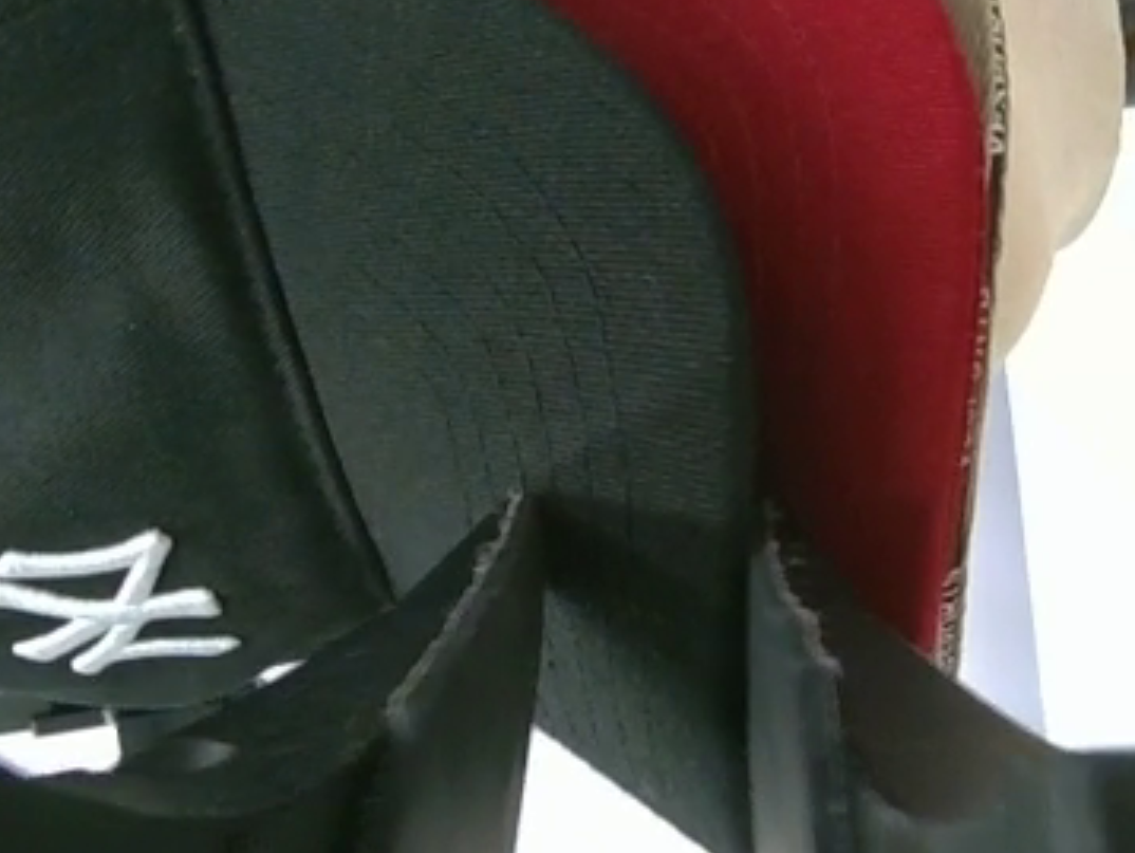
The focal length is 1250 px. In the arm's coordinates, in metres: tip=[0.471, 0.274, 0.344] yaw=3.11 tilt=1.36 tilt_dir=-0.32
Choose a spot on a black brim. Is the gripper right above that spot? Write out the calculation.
Black brim: at (607, 375)
Where the gripper would land: (648, 530)
Error right in the picture ≈ -0.002 m
Error up in the picture ≈ 0.022 m
Picture right, in the arm's axes = (cos(yaw), sin(yaw)) = (cos(3.11), sin(3.11)) = (-1.000, 0.032)
Picture up, in the arm's axes = (-sin(yaw), cos(yaw)) = (-0.032, -1.000)
Move = error right × picture right + error up × picture up = -0.002 × (-1.000, 0.032) + 0.022 × (-0.032, -1.000) = (0.001, -0.022) m
New position = tip + move = (0.471, 0.274) + (0.001, -0.022) = (0.472, 0.252) m
Length of the move = √(0.001² + (-0.022)²) = 0.022 m
Lined up (within 0.02 m)? 0.022 ≥ 0.02, so no
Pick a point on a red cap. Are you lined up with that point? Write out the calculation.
Red cap: at (733, 26)
Where the gripper would land: (648, 530)
Error right in the picture ≈ -0.027 m (measured in the arm's xy plane; from this camera angle, the point appears right of the landing spot)
Error up in the picture ≈ 0.052 m
Picture right, in the arm's axes = (cos(yaw), sin(yaw)) = (cos(3.11), sin(3.11)) = (-1.000, 0.032)
Picture up, in the arm's axes = (-sin(yaw), cos(yaw)) = (-0.032, -1.000)
Move = error right × picture right + error up × picture up = -0.027 × (-1.000, 0.032) + 0.052 × (-0.032, -1.000) = (0.025, -0.053) m
New position = tip + move = (0.471, 0.274) + (0.025, -0.053) = (0.496, 0.221) m
Length of the move = √(0.025² + (-0.053)²) = 0.059 m
Lined up (within 0.02 m)? 0.059 ≥ 0.02, so no
